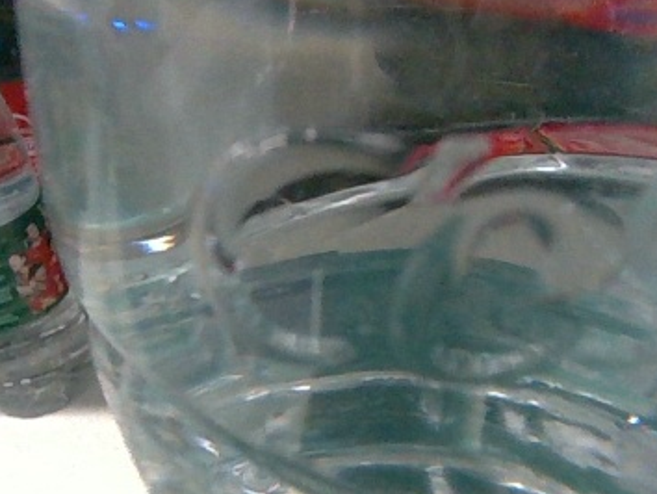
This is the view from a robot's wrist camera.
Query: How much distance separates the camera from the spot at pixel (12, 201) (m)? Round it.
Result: Along the camera's viewing axis, the spot at pixel (12, 201) is 0.34m out.
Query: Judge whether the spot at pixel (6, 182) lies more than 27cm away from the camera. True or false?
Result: true
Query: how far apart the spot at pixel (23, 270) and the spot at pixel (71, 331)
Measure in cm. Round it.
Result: The estimated distance from the spot at pixel (71, 331) to the spot at pixel (23, 270) is 5cm.
